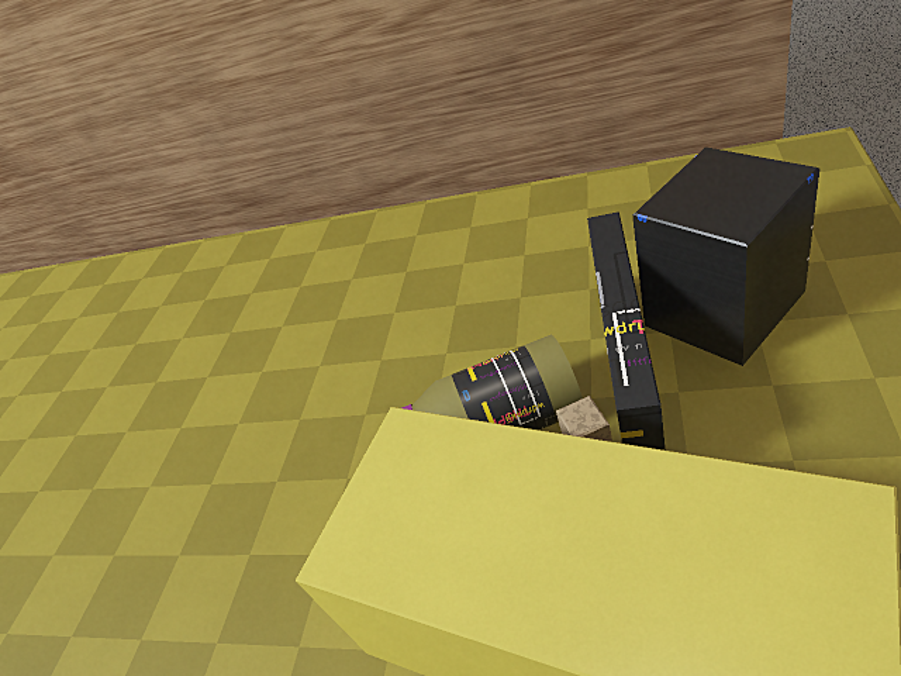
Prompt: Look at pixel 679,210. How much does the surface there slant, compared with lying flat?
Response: approximately 0 degrees

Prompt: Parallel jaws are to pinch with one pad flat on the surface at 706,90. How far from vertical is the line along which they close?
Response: approximately 90 degrees

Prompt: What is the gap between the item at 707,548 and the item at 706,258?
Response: approximately 10.5 cm

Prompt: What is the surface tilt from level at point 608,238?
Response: approximately 0 degrees

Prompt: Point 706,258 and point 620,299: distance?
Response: approximately 4.2 cm

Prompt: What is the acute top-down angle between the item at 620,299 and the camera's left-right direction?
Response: approximately 86 degrees

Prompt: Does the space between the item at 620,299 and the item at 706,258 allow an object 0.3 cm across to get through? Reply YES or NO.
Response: YES

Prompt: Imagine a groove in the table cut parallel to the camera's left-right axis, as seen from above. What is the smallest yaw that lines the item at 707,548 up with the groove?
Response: approximately 23 degrees

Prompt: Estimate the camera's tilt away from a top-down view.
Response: approximately 48 degrees

